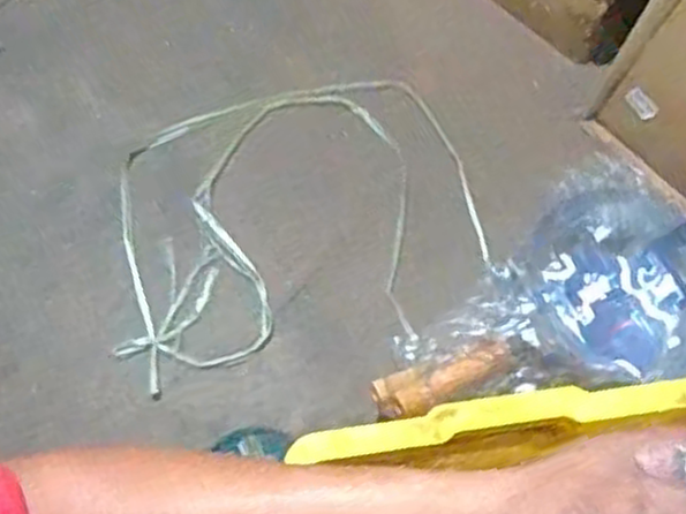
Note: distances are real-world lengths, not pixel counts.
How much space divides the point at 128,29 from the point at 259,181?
1.548 ft

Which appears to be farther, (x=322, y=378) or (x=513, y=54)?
(x=513, y=54)

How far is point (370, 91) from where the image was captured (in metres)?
1.173

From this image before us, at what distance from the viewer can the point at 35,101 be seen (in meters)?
1.194

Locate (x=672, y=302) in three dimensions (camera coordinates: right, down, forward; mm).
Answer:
(377, 52, 1013)

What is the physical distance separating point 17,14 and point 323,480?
99.2 cm

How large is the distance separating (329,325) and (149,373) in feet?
0.716

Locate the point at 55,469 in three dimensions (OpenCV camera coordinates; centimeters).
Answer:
(-13.5, 10.0, 40.1)

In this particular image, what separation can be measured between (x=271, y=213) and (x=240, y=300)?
4.67 inches

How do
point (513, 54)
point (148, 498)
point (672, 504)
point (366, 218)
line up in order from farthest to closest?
point (513, 54) → point (366, 218) → point (148, 498) → point (672, 504)

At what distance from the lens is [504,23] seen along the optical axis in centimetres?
125.2

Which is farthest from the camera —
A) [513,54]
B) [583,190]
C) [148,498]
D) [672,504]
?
[513,54]

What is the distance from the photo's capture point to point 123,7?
4.525ft

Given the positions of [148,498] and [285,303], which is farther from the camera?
[285,303]

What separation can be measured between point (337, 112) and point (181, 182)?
0.232 meters

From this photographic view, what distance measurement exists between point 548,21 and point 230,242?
1.754 ft

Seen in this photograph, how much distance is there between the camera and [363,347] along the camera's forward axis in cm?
100.9

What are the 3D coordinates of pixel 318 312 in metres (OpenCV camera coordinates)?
(-0.029, 0.067, 1.036)

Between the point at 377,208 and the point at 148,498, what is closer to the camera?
the point at 148,498

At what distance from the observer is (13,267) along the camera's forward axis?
106.5 cm

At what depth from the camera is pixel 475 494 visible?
1.154ft

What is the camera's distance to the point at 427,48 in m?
1.317

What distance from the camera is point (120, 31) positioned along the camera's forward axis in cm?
137.0
